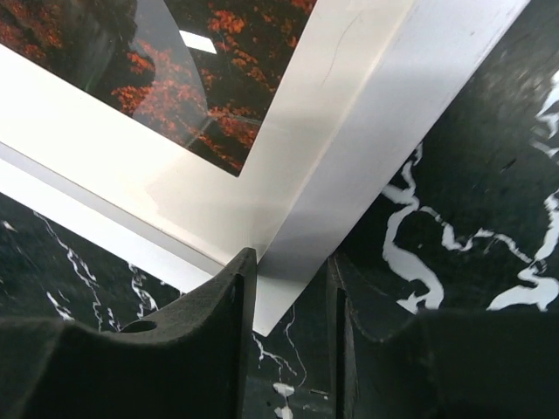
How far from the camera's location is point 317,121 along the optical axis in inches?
4.56

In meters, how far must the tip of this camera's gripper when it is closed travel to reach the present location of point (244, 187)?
0.03

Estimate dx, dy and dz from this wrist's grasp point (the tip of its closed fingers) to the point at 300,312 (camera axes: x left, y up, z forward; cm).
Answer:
(-0.5, -3.0, 3.1)

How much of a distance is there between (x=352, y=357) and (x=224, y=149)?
87 millimetres

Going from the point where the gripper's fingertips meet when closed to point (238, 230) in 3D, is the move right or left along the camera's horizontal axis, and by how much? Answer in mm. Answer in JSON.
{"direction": "left", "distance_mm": 21}

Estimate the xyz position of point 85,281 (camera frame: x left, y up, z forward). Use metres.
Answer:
(0.111, -0.041, 0.225)

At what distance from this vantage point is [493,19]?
0.08 m

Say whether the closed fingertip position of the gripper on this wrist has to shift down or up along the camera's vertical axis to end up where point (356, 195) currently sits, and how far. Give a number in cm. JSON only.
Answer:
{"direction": "up", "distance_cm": 2.3}

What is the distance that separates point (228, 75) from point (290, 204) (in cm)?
4.8

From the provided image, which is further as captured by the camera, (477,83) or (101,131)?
(101,131)

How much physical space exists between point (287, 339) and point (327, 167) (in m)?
0.11

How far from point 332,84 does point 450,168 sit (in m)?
0.05

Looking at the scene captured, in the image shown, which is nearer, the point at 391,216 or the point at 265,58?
the point at 265,58

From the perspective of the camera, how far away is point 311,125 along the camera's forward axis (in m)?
0.12

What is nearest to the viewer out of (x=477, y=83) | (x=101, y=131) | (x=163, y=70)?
(x=477, y=83)

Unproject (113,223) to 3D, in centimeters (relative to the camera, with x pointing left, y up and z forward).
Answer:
(6.9, -0.6, 16.5)

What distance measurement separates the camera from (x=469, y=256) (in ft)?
0.43

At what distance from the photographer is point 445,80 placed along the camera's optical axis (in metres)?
0.09

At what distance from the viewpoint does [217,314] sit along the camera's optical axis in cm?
8.5

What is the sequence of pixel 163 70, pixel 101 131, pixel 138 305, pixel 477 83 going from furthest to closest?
pixel 138 305 > pixel 101 131 > pixel 163 70 > pixel 477 83

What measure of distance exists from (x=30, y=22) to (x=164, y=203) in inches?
2.91

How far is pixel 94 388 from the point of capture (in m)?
0.04

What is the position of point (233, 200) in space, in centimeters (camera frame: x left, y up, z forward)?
(1.7, 0.3, 14.4)

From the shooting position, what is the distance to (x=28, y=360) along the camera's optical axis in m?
0.03

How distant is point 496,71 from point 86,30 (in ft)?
0.41

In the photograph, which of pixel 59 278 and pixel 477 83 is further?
pixel 59 278

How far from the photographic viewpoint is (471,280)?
13.8 centimetres
